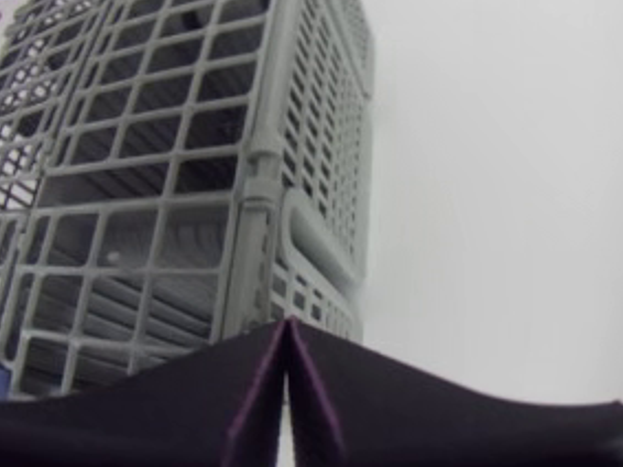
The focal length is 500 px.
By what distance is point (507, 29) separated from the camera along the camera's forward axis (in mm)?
245

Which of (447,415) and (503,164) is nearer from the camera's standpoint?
(447,415)

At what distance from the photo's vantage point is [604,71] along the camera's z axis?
21.6 cm

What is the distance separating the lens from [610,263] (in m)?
0.185

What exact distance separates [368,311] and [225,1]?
0.453 feet

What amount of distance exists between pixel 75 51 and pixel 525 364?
8.06 inches

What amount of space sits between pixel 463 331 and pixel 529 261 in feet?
0.134

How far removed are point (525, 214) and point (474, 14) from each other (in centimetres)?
12.7

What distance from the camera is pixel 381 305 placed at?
213mm

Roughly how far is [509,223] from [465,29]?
0.119 meters

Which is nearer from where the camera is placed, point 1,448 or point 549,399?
point 1,448

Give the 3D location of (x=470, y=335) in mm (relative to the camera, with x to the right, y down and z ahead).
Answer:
(65, 42, 195)

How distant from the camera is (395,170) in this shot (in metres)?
0.236

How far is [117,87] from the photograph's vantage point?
13.7 centimetres

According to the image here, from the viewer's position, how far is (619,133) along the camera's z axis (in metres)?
0.203

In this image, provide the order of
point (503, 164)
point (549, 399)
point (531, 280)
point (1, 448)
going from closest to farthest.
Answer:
point (1, 448) → point (549, 399) → point (531, 280) → point (503, 164)

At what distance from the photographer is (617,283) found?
0.593 feet

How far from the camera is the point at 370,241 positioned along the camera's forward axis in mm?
226

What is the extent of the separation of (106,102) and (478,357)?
0.167 metres

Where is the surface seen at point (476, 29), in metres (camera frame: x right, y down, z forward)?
(0.093, -0.112, 0.252)

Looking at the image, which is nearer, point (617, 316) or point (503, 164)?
point (617, 316)

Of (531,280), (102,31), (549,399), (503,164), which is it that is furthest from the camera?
(503,164)

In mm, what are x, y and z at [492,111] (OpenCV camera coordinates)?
(89, -59, 230)
